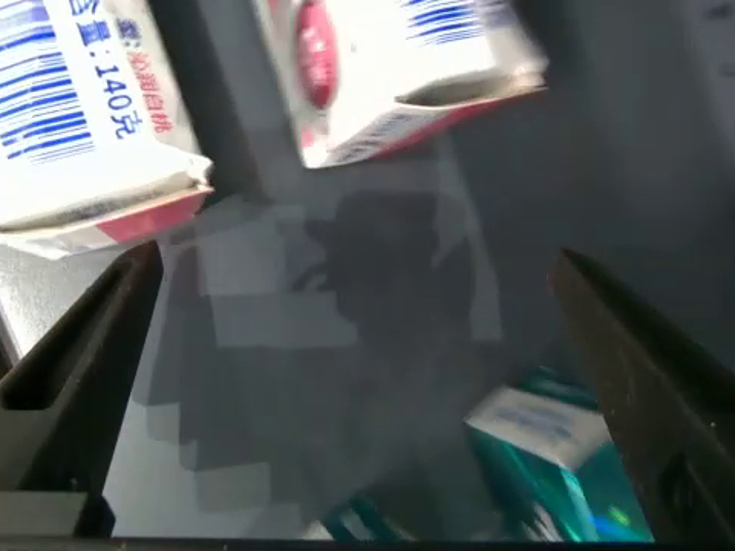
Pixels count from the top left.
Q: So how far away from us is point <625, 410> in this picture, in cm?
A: I'd say 9.8 cm.
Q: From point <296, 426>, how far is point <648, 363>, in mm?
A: Around 116 mm.
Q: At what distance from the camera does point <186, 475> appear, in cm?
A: About 15.6 cm.
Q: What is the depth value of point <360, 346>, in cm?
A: Its depth is about 18.5 cm.
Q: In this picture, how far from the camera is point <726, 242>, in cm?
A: Approximately 23.4 cm.
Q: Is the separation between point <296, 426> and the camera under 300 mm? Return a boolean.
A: true
